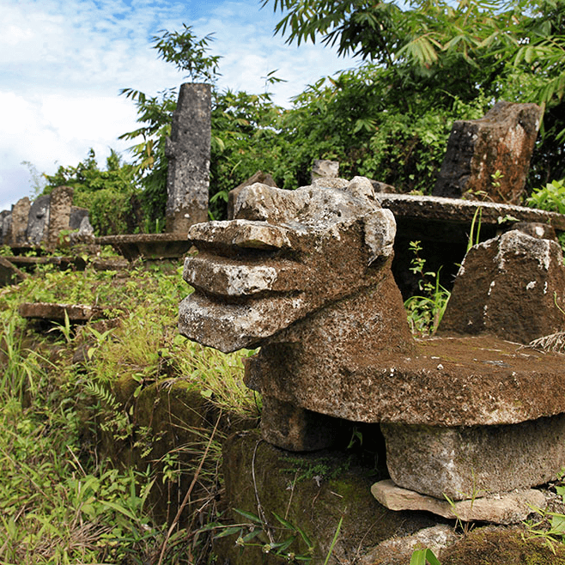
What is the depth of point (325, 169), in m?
4.08
